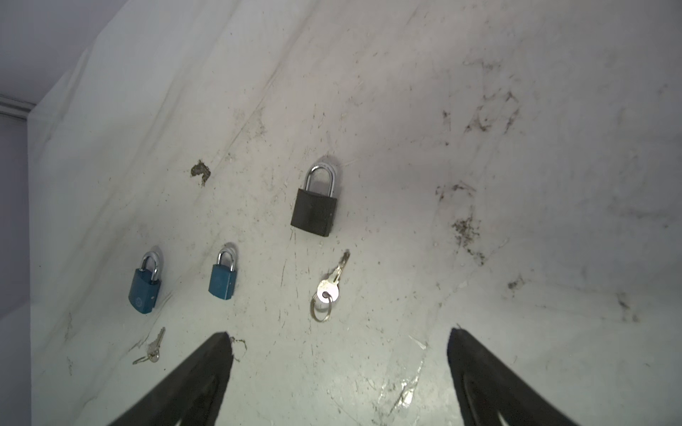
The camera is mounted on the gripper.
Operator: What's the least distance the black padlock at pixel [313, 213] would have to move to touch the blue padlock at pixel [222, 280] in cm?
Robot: around 7.8 centimeters
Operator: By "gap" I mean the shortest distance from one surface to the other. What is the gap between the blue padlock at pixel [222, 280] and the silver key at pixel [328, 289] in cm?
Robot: around 8.6 centimeters
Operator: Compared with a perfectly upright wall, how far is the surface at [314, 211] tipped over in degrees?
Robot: around 85°
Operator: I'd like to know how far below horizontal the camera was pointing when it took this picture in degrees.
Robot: around 65°
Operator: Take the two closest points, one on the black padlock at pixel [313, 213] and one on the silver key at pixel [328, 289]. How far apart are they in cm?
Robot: around 1.8 centimeters
